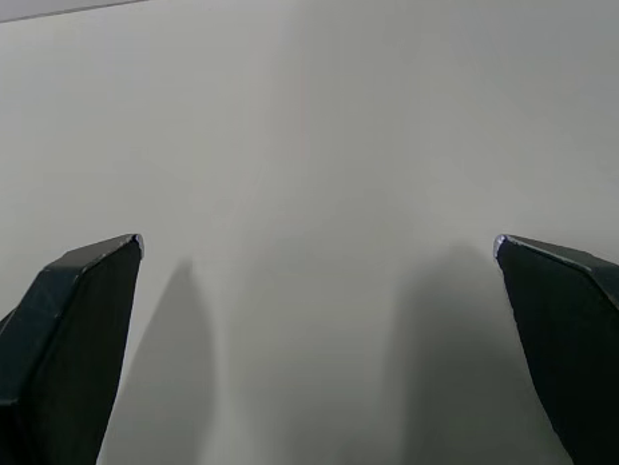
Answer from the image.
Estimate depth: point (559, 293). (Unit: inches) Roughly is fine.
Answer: 3 inches
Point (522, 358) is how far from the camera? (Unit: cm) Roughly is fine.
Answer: 10 centimetres
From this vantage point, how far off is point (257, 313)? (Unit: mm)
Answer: 109 millimetres
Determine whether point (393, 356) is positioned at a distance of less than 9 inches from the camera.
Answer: Yes
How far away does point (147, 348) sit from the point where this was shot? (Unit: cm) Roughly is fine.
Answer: 11 centimetres
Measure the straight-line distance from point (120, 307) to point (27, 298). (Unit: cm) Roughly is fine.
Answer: 2 centimetres
